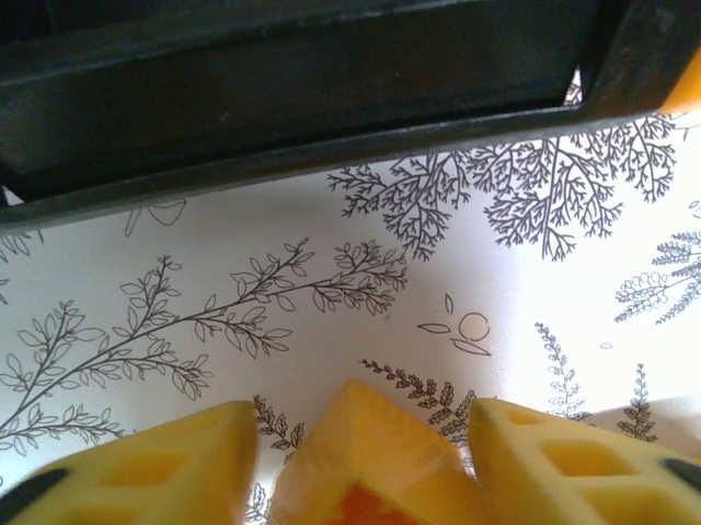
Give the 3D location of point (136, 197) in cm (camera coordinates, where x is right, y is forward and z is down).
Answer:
(-3.6, 7.0, -1.1)

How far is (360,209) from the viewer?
0.327ft

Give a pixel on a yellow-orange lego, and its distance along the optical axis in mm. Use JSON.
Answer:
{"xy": [372, 459], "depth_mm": 70}

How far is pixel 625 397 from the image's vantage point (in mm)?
106

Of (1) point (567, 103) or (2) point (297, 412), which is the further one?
(2) point (297, 412)

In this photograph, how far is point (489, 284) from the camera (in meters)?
0.102

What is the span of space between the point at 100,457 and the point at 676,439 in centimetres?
13.0

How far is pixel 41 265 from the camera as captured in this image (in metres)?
0.100

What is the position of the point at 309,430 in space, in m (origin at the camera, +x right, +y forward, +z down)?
(-0.011, 0.106, 0.042)

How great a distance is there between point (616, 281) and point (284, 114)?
0.289ft

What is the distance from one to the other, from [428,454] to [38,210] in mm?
83

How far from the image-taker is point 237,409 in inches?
3.33

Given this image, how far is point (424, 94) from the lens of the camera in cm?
6.3

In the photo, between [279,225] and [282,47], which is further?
[279,225]

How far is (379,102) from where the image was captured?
0.207 ft

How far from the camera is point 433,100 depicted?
64mm

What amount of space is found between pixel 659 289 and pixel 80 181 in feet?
0.408
